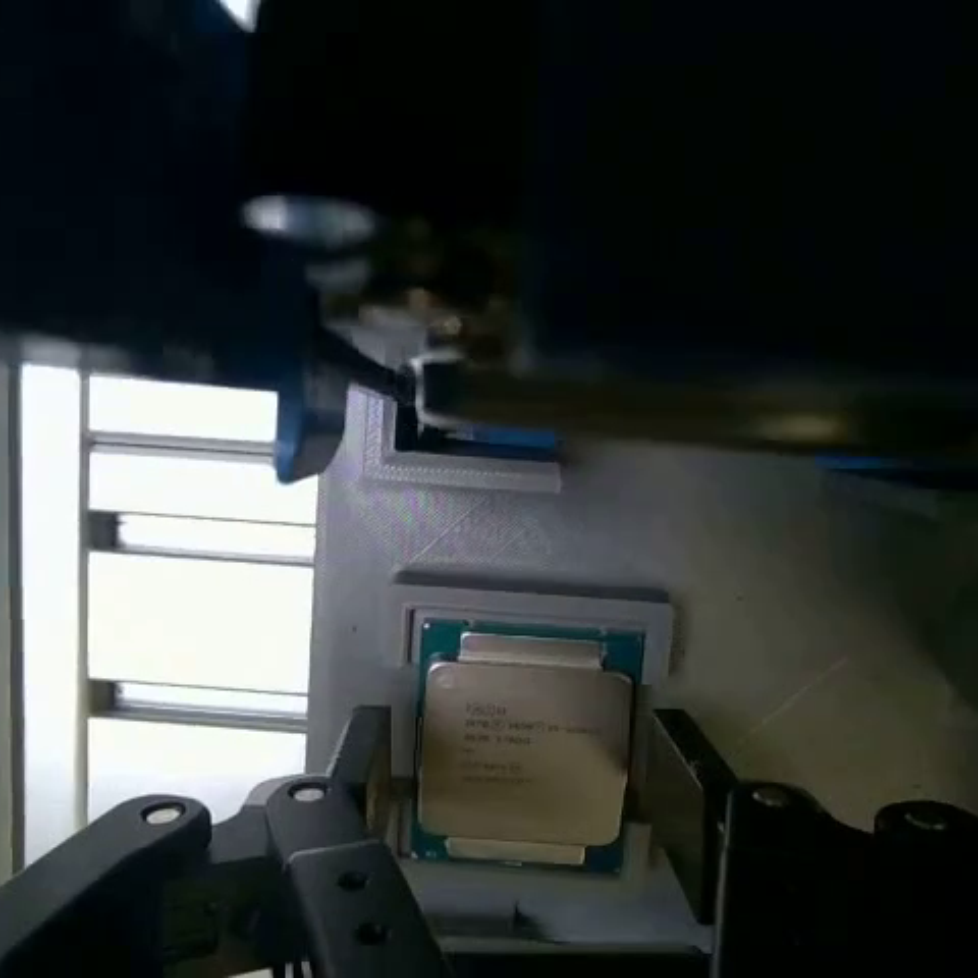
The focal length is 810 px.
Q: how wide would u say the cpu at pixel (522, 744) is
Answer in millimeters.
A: 42 millimeters
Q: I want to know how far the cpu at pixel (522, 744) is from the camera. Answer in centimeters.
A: 16.0 centimeters
